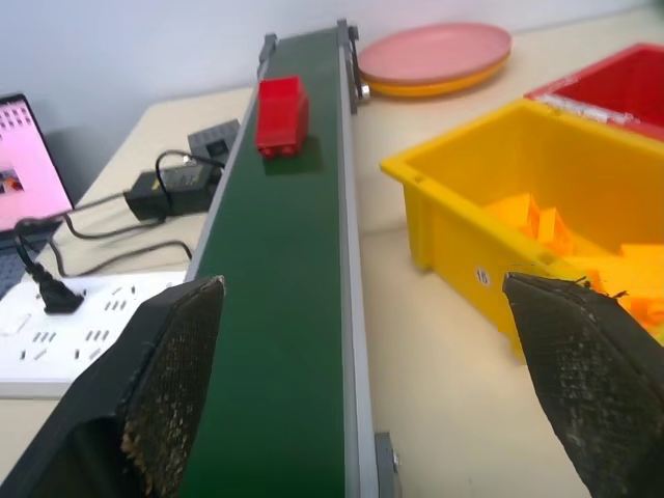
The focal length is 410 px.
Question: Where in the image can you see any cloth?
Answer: not in frame

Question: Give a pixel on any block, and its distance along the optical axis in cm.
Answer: (279, 115), 30.4 cm

